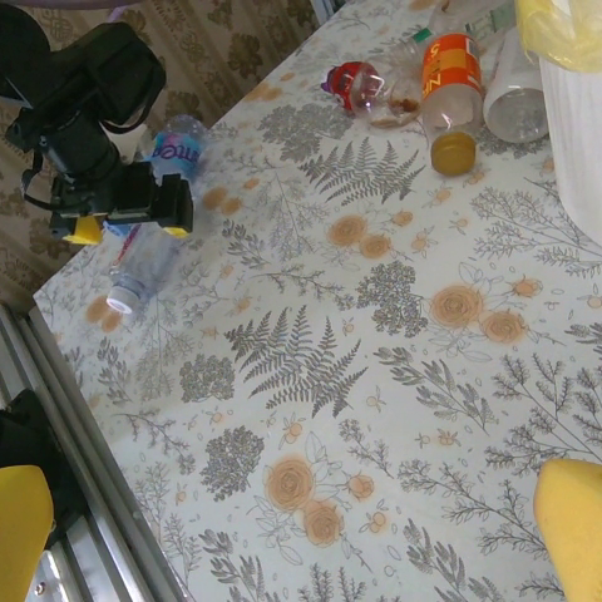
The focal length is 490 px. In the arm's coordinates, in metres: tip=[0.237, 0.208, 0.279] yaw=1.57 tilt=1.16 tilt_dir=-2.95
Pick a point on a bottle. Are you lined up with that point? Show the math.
Bottle: at (516, 118)
Where the gripper would land if lowered vertically: below the image
Offset right in the image ≈ 0.132 m
Offset up in the image ≈ 0.366 m
Image right, in the arm's axes = (cos(yaw), sin(yaw)) = (cos(1.57), sin(1.57)) = (0.001, 1.000)
Image up, in the arm's axes = (-sin(yaw), cos(yaw)) = (-1.000, 0.001)
Move = offset right * image right + offset up * image up = 0.132 * (0.001, 1.000) + 0.366 * (-1.000, 0.001) = (-0.366, 0.132) m
New position = tip + move = (0.237, 0.208) + (-0.366, 0.132) = (-0.129, 0.340) m
Length of the move = sqrt((-0.366)^2 + 0.132^2) = 0.389 m
Lined up (within 0.02 m)? 0.389 >= 0.02, so no
